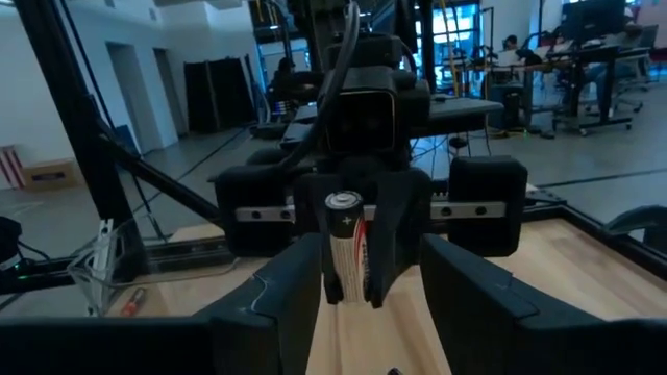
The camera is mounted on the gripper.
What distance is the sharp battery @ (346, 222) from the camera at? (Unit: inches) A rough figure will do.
5 in
